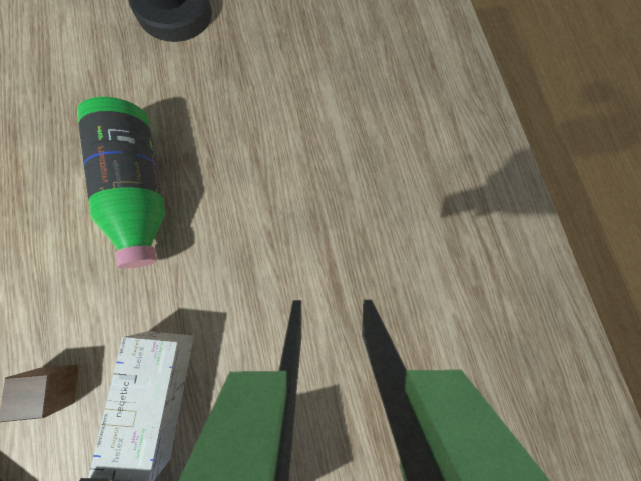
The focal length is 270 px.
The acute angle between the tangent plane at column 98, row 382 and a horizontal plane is 0°.
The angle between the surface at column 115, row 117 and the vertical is 63°.
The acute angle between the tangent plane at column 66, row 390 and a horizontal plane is 90°.
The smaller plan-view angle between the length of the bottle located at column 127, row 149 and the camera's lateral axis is 75°.
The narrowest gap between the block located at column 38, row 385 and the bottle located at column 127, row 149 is 3.8 inches.
